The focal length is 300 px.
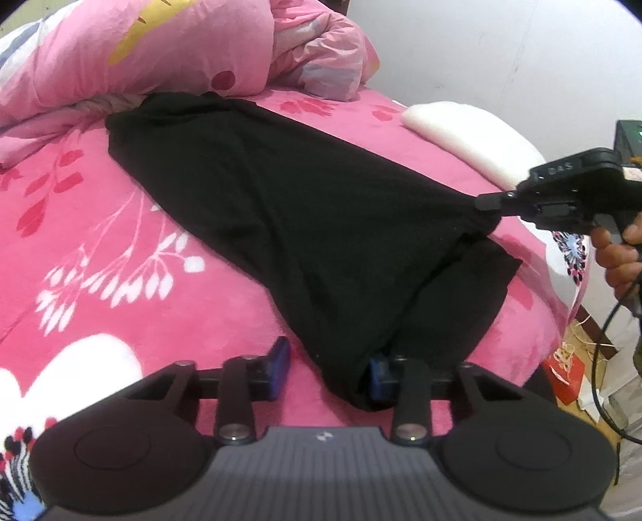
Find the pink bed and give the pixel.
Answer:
[120, 241]

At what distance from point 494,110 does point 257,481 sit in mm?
1767

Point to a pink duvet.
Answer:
(161,48)

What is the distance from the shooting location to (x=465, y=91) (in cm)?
130.2

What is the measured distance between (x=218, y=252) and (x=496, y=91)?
1.685 meters

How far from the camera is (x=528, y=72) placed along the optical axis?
3.132 ft

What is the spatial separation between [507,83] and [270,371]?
172.7cm

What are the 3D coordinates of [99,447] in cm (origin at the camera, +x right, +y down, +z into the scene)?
(-4.9, 3.7, 4.5)

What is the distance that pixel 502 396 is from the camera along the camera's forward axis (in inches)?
3.01

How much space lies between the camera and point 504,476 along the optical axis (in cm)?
4.1

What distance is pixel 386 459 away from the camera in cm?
5.3

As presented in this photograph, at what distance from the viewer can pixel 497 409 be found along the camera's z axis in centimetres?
6.3

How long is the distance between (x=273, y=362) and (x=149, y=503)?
0.242 ft

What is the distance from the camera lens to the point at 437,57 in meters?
1.313

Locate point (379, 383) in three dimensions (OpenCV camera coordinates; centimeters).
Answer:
(2.0, 3.6, 9.8)

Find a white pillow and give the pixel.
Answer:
(462, 132)

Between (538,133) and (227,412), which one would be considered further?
(538,133)

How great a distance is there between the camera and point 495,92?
1165 mm

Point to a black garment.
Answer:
[305,225]

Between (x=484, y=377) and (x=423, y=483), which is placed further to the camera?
(x=484, y=377)

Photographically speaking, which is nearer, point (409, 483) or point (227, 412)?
point (409, 483)
